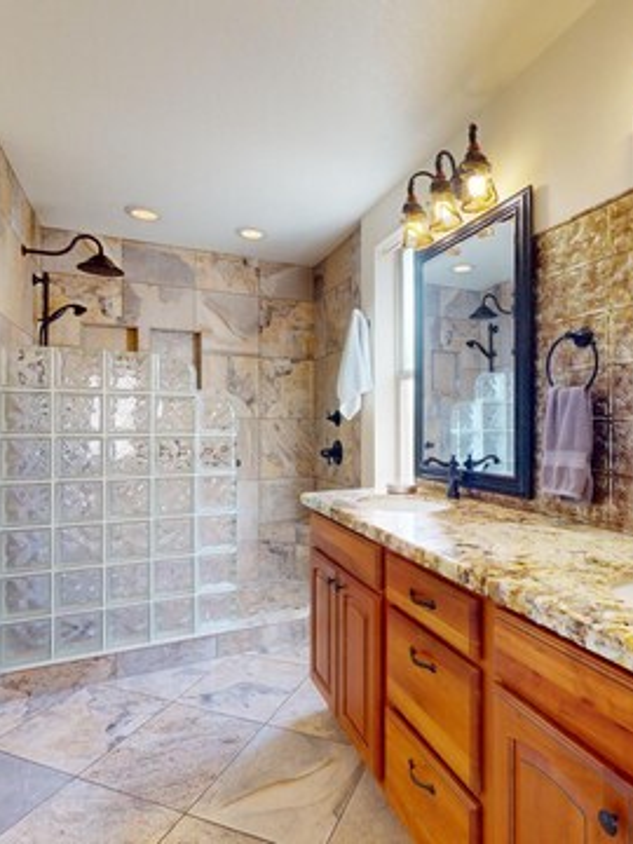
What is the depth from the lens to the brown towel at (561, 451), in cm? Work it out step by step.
Edges: (567, 385), (565, 500)
Actual span across the view ≈ 33.4 cm
Span in pixels = √((567 - 565)² + (500 - 385)²) = 115 px
Focal length ≈ 520 px
Depth = focal length · actual span / span in pixels = 520 · 33.4 / 115 = 151.0 cm
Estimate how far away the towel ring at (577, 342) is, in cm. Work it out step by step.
Edges: (584, 326), (585, 388)
Actual span across the view ≈ 17.9 cm
Span in pixels = √((585 - 584)² + (388 - 326)²) = 62 px
Depth = focal length · actual span / span in pixels = 520 · 17.9 / 62 = 150.1 cm
